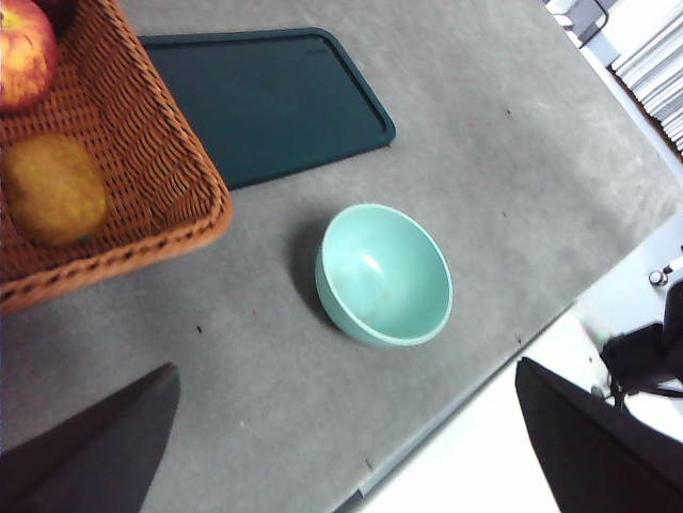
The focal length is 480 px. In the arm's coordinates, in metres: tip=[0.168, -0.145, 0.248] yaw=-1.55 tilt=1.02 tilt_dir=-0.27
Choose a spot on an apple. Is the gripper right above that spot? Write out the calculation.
Apple: pixel (27, 36)
Going straight down, the gripper lands at: (191, 499)
Offset right in the picture: about -0.158 m
Offset up in the picture: about 0.237 m
Picture right, in the arm's axes = (cos(yaw), sin(yaw)) = (cos(-1.55), sin(-1.55)) = (0.021, -1.000)
Picture up, in the arm's axes = (-sin(yaw), cos(yaw)) = (1.000, 0.021)
Move = offset right * picture right + offset up * picture up = -0.158 * (0.021, -1.000) + 0.237 * (1.000, 0.021) = (0.234, 0.163) m
Target = tip + move = (0.168, -0.145) + (0.234, 0.163) = (0.402, 0.018) m
Distance to move = sqrt(0.234^2 + 0.163^2) = 0.285 m
Lined up (within 0.02 m)? 0.285 >= 0.02, so no
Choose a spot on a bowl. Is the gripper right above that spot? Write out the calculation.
Bowl: pixel (382, 277)
Going straight down, the gripper lands at: (191, 499)
Offset right in the picture: about 0.131 m
Offset up in the picture: about 0.182 m
Picture right, in the arm's axes = (cos(yaw), sin(yaw)) = (cos(-1.55), sin(-1.55)) = (0.021, -1.000)
Picture up, in the arm's axes = (-sin(yaw), cos(yaw)) = (1.000, 0.021)
Move = offset right * picture right + offset up * picture up = 0.131 * (0.021, -1.000) + 0.182 * (1.000, 0.021) = (0.185, -0.127) m
Target = tip + move = (0.168, -0.145) + (0.185, -0.127) = (0.353, -0.272) m
Distance to move = sqrt(0.185^2 + (-0.127)^2) = 0.224 m
Lined up (within 0.02 m)? 0.224 >= 0.02, so no
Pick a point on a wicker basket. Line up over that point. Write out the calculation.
Wicker basket: pixel (110, 100)
Going straight down, the gripper lands at: (191, 499)
Offset right in the picture: about -0.113 m
Offset up in the picture: about 0.259 m
Picture right, in the arm's axes = (cos(yaw), sin(yaw)) = (cos(-1.55), sin(-1.55)) = (0.021, -1.000)
Picture up, in the arm's axes = (-sin(yaw), cos(yaw)) = (1.000, 0.021)
Move = offset right * picture right + offset up * picture up = -0.113 * (0.021, -1.000) + 0.259 * (1.000, 0.021) = (0.257, 0.118) m
Target = tip + move = (0.168, -0.145) + (0.257, 0.118) = (0.425, -0.027) m
Distance to move = sqrt(0.257^2 + 0.118^2) = 0.283 m
Already lined up (within 0.02 m)? 0.283 >= 0.02, so no
